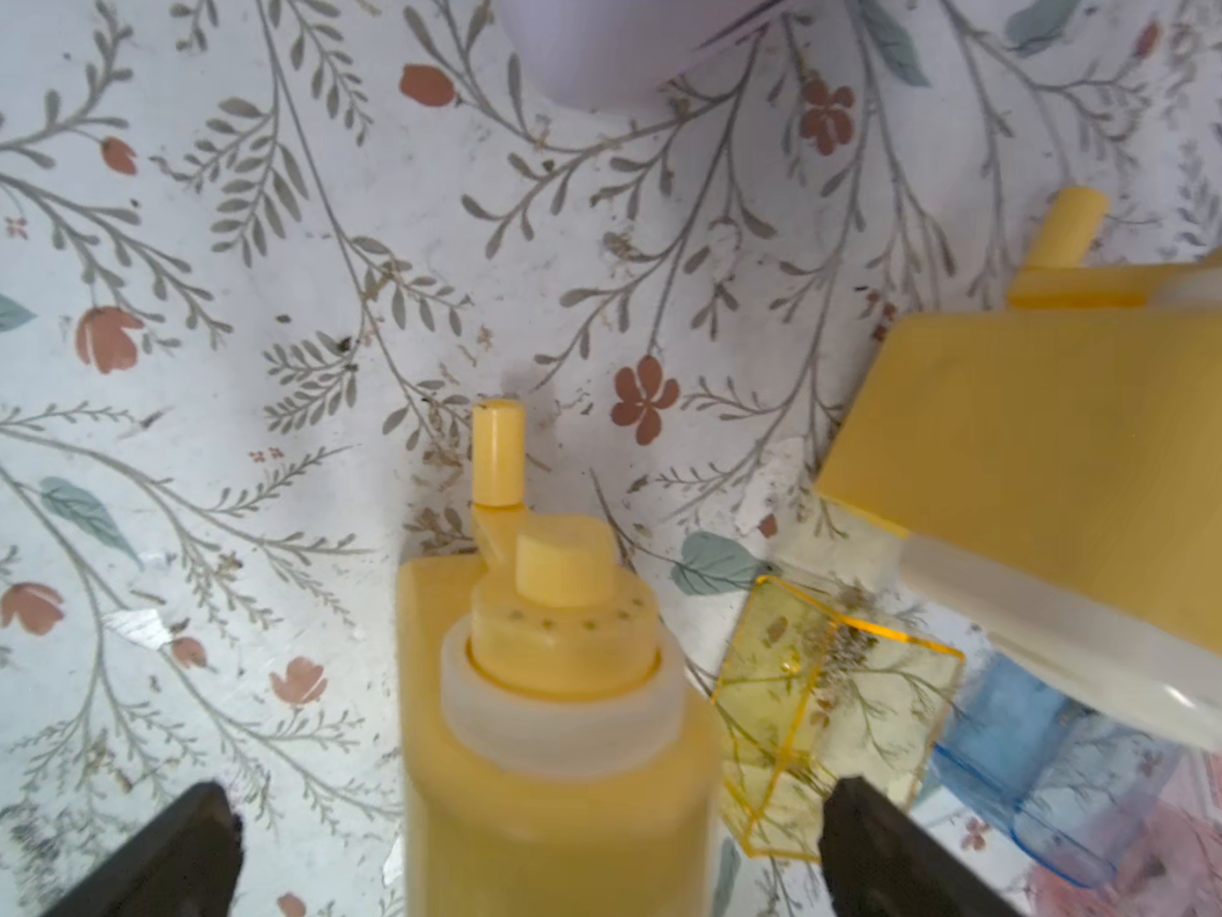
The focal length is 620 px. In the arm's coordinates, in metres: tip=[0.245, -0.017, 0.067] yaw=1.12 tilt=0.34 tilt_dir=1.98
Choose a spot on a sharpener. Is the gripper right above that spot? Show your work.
Sharpener: pixel (546, 777)
Where the gripper would land: (546, 811)
Gap right in the picture ≈ -0.003 m
Gap up in the picture ≈ 0.018 m
Picture right, in the arm's axes = (cos(yaw), sin(yaw)) = (cos(1.12), sin(1.12)) = (0.436, 0.900)
Picture up, in the arm's axes = (-sin(yaw), cos(yaw)) = (-0.900, 0.436)
Move = gap right · picture right + gap up · picture up = -0.003 · (0.436, 0.900) + 0.018 · (-0.900, 0.436) = (-0.018, 0.005) m
Goal = tip + move = (0.245, -0.017) + (-0.018, 0.005) = (0.227, -0.012) m
Length of the move = √((-0.018)² + 0.005²) = 0.019 m
Lined up (within 0.02 m)? 0.019 < 0.02, so yes
